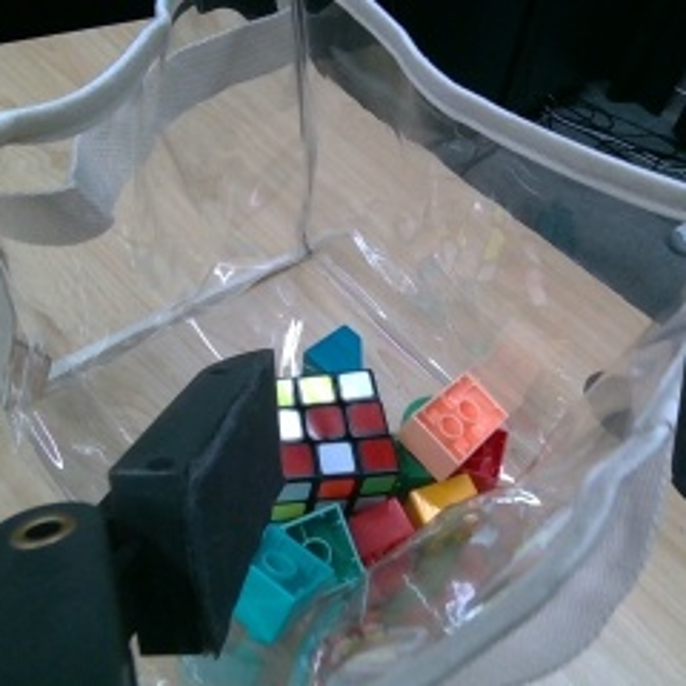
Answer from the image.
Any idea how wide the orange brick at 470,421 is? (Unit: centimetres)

Approx. 3.2 cm.

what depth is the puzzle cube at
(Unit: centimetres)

Approx. 27.3 cm.

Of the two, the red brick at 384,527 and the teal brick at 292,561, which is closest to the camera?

The teal brick.

